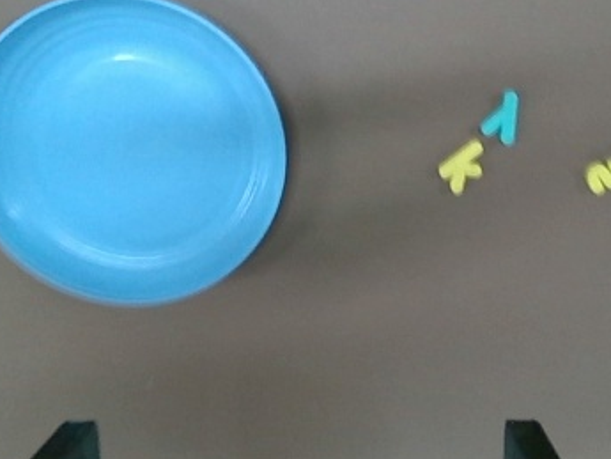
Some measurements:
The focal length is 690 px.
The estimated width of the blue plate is 7.8 inches.
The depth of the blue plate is 17.2 inches.
